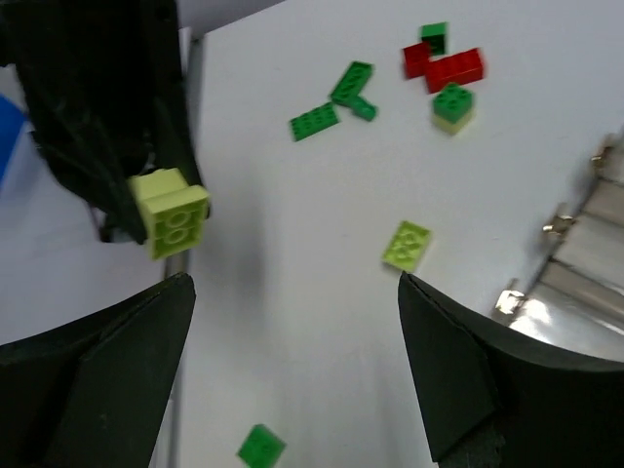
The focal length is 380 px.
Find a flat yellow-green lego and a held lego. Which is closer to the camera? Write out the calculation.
Flat yellow-green lego: at (409, 243), depth ≈ 37.5 cm
Held lego: at (172, 209), depth ≈ 19.7 cm
Comparison: 19.7 < 37.5
Answer: held lego
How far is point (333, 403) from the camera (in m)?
0.361
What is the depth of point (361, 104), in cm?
47.2
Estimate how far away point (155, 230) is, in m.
0.208
